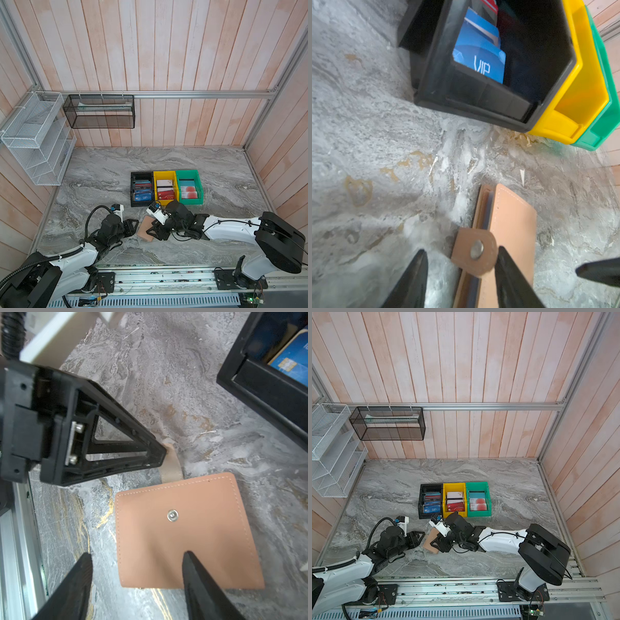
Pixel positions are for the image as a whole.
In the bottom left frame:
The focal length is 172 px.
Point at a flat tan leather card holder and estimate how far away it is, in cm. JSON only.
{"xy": [189, 525], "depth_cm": 13.6}
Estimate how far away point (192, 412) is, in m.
0.189
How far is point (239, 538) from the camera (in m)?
0.122
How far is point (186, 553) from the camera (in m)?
0.090
